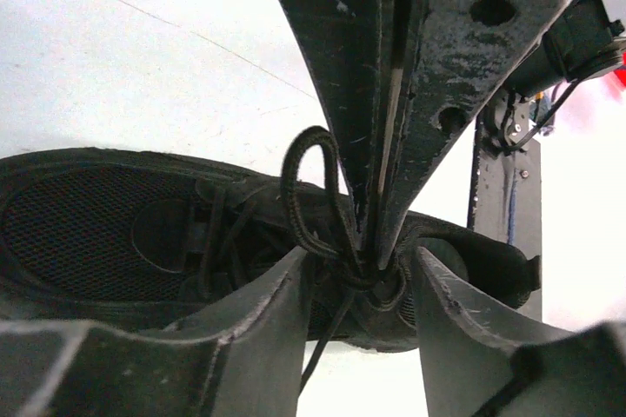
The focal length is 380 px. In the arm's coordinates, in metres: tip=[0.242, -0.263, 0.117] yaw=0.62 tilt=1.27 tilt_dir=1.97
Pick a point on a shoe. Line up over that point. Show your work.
Shoe: pixel (111, 216)
Spot straight below the gripper: (358, 253)
Offset right in the picture ≈ -0.084 m
Offset up in the picture ≈ 0.012 m
Picture right, in the arm's axes = (cos(yaw), sin(yaw)) = (cos(0.62), sin(0.62)) = (0.814, 0.581)
Picture up, in the arm's axes = (-sin(yaw), cos(yaw)) = (-0.581, 0.814)
Move = offset right · picture right + offset up · picture up = -0.084 · (0.814, 0.581) + 0.012 · (-0.581, 0.814) = (-0.075, -0.039) m
Goal = tip + move = (0.242, -0.263) + (-0.075, -0.039) = (0.167, -0.302) m
Distance to move = √((-0.075)² + (-0.039)²) = 0.085 m
Already lined up (within 0.02 m)? 0.085 ≥ 0.02, so no
